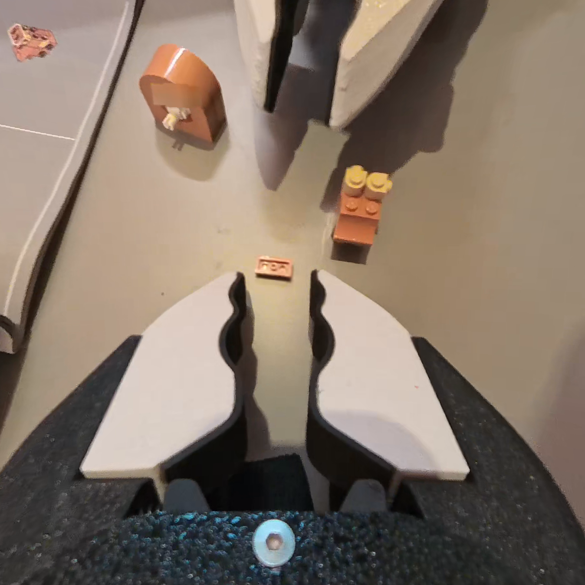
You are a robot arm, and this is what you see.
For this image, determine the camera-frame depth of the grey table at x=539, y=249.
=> 16.5 centimeters
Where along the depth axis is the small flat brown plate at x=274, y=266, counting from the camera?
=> 15.6 centimeters
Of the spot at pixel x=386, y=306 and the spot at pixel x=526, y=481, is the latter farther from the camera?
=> No
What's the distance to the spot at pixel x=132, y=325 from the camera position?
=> 14.9 centimeters
